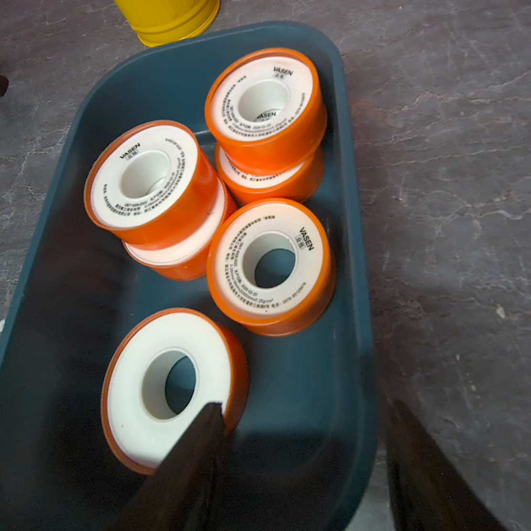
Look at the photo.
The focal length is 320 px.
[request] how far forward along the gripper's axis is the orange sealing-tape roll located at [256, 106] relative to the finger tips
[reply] About 15.1cm.
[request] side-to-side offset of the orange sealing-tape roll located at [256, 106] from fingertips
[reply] Estimate: 2.9cm left.
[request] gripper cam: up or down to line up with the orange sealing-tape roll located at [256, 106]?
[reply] In the picture, up.
